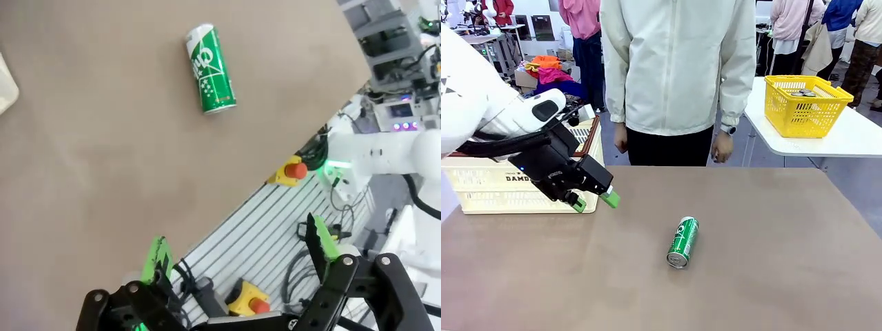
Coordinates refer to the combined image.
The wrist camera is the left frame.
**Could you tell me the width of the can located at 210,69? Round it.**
2 inches

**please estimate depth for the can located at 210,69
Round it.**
13 inches

